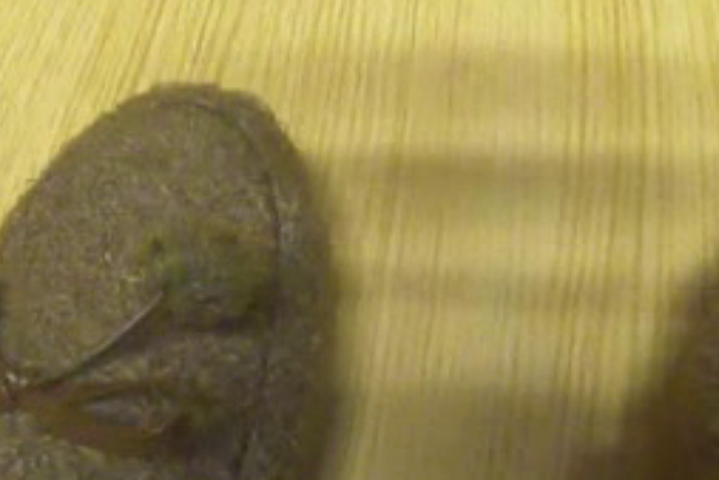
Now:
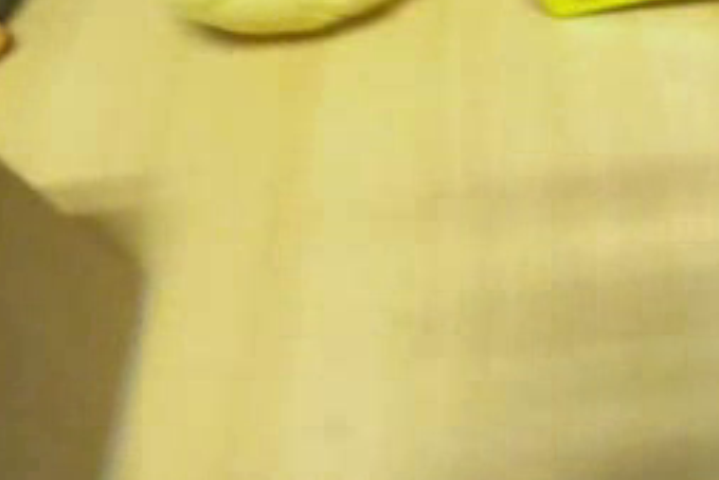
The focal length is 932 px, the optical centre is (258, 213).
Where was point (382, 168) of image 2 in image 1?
out of view
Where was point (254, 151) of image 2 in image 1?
out of view
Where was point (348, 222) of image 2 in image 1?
out of view
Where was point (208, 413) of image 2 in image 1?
out of view
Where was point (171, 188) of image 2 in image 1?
out of view
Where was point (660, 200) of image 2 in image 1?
out of view
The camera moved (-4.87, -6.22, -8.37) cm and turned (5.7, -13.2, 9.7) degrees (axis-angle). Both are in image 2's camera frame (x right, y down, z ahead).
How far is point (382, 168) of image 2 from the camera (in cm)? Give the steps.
Same point in image 1: out of view, so can't triangulate
Depth by eye ~ 42.5 cm
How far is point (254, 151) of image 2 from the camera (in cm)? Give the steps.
Same point in image 1: out of view, so can't triangulate
Depth by eye ~ 46.1 cm
